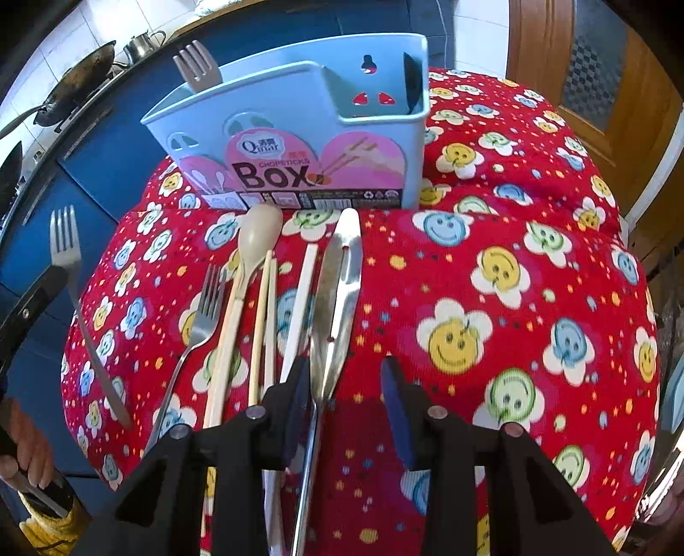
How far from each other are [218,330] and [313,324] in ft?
0.22

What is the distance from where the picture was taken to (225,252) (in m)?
0.17

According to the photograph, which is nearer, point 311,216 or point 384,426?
point 384,426

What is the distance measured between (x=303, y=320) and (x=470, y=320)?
86 millimetres

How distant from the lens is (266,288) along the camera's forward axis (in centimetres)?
14.9

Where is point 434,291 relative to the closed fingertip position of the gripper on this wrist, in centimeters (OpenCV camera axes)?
(4.8, -3.9, 0.4)

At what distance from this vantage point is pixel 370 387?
121 millimetres

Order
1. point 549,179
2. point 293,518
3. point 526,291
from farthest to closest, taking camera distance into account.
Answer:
point 549,179, point 526,291, point 293,518

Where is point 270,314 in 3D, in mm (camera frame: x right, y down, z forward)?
(-40, 10, 142)

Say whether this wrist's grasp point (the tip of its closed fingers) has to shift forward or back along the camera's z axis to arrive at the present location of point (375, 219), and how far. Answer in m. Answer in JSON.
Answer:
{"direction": "forward", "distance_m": 0.033}

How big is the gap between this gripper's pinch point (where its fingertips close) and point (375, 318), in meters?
0.03

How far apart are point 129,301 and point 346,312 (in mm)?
207

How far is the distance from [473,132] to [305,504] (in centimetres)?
30.3

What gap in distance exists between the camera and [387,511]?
9.1 centimetres

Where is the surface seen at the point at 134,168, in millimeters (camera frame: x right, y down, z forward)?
(-502, -310, 423)

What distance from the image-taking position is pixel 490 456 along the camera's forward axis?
0.202 ft

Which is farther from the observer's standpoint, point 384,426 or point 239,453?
point 384,426

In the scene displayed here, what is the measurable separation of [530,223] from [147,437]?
0.30 metres

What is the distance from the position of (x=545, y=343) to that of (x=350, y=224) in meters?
0.13

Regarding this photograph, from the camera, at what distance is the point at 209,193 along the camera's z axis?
0.602 ft

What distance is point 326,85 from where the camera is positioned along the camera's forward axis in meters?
0.09

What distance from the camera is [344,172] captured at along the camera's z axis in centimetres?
14.5

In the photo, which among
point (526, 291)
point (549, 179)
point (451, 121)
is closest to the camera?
point (526, 291)

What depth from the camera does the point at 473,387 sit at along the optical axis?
109mm

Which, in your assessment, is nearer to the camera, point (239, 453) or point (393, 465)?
point (239, 453)

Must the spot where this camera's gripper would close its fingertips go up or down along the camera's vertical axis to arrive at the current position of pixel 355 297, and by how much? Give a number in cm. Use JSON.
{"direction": "up", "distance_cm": 3.7}

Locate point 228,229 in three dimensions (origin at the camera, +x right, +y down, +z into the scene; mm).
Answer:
(-89, -53, 186)
